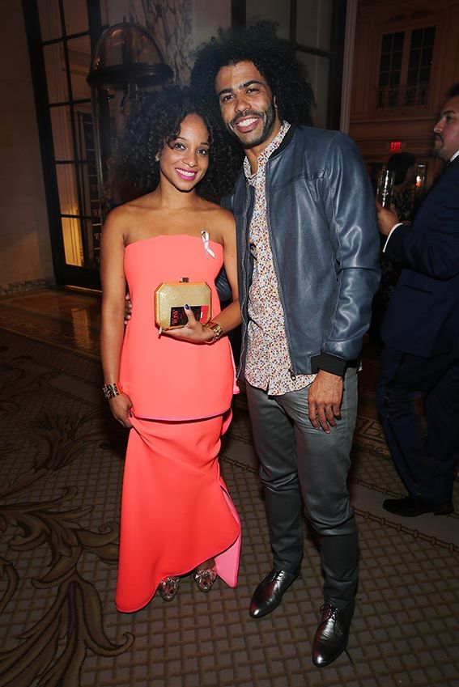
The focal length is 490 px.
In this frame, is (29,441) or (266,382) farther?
(29,441)

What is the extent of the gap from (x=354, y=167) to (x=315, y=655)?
151 cm

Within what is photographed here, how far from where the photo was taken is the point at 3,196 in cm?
666

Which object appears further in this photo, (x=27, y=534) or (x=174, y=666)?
(x=27, y=534)

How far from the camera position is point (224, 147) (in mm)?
1669

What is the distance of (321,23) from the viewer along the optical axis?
4426 mm

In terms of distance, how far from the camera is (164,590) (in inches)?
73.9

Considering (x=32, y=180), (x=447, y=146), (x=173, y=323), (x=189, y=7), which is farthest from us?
(x=32, y=180)

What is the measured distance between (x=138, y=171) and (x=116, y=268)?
383mm

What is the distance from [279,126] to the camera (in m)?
1.50

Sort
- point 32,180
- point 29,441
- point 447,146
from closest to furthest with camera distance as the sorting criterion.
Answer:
1. point 447,146
2. point 29,441
3. point 32,180

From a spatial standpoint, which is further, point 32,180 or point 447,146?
point 32,180

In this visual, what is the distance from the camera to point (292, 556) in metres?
1.85

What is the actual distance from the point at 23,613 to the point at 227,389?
1.12 meters

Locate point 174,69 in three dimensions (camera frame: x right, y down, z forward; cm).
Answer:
(-48, -237, 426)

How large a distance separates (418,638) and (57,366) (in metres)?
3.37

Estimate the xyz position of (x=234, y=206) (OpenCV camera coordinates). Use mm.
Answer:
(17, -466, 1678)

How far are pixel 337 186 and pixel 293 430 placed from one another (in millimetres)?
812

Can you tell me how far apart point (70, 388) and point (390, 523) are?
8.28ft

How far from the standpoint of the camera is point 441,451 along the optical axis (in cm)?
229

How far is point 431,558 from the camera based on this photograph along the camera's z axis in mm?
2041

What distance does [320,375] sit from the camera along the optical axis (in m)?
1.39

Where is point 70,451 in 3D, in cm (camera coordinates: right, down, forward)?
(-94, 64, 290)
